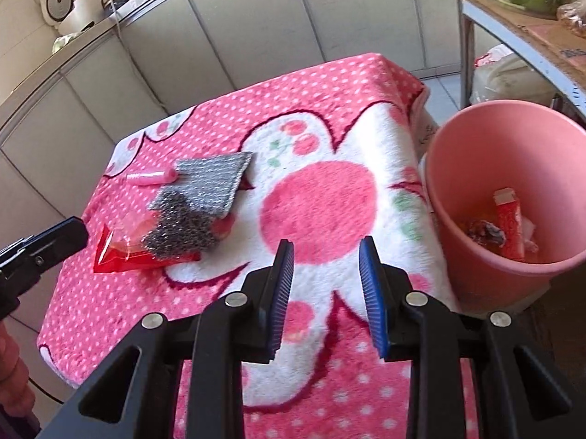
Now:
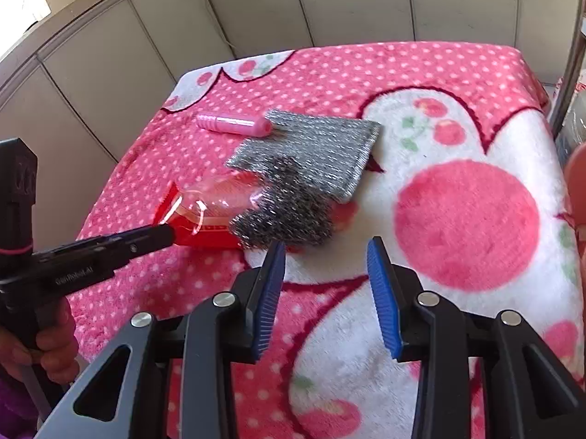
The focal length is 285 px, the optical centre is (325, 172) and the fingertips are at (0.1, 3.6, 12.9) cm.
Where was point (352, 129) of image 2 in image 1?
[231, 161]
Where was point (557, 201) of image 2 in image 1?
[392, 174]
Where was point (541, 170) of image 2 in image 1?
[380, 152]
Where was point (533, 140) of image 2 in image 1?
[375, 129]
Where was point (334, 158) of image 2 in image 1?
[217, 187]
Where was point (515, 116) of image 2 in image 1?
[363, 113]
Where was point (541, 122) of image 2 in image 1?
[386, 111]
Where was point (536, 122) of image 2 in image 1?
[380, 113]
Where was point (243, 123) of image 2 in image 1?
[156, 174]
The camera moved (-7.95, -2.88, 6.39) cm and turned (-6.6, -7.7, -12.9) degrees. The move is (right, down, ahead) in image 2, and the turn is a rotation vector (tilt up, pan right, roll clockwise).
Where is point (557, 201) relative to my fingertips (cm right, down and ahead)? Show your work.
In image 1: (392, 174)
Lens distortion: too large to triangulate
Depth by eye ≈ 15.3 cm
Right of the camera ≈ 16.6 cm
Down from the camera ≈ 2.1 cm
From the fingertips = (right, down, depth) − fingertips = (16.6, 2.1, 15.3) − (0.1, 3.6, 12.9) = (16.5, -1.5, 2.4) cm
Would the fingertips close on that exact spot? no
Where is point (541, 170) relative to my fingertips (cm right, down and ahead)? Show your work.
In image 1: (380, 152)
Lens distortion: too large to triangulate
Depth by eye ≈ 17.4 cm
Right of the camera ≈ 16.7 cm
Down from the camera ≈ -0.2 cm
From the fingertips = (right, down, depth) − fingertips = (16.7, -0.2, 17.4) − (0.1, 3.6, 12.9) = (16.6, -3.8, 4.5) cm
Would the fingertips close on that exact spot? no
